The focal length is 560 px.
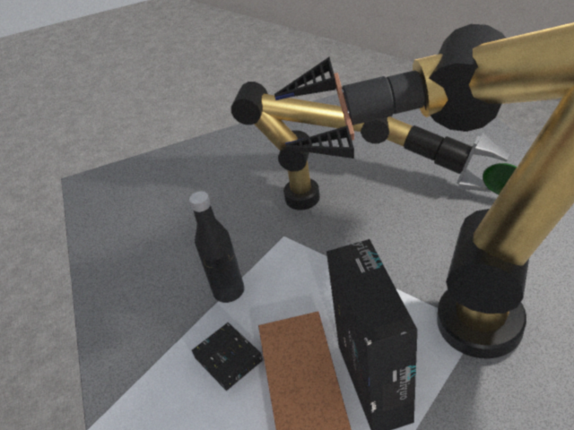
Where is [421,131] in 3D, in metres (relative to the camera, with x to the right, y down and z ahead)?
(0.262, -0.164, 1.088)

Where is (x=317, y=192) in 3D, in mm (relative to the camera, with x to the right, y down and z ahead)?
(66, -48, 1184)

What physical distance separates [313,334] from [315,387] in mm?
97

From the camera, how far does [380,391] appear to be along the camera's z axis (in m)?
0.732

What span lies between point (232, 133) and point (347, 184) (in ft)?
1.208

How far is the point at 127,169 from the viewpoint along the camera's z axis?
54.58 inches

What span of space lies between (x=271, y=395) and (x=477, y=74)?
54.9 centimetres

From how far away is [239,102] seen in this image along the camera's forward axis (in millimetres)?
1039

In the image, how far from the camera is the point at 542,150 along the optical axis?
63.9cm

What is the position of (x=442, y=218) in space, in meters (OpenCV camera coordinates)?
(0.313, 0.006, 1.117)

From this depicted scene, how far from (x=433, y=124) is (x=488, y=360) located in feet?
2.163

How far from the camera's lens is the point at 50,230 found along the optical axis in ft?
9.009

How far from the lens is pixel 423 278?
1.012 meters

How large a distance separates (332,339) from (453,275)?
25.5cm

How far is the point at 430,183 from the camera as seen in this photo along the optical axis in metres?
1.200

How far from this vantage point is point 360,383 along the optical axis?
796 millimetres

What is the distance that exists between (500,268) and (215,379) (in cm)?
47.7

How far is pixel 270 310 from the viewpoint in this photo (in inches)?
39.60
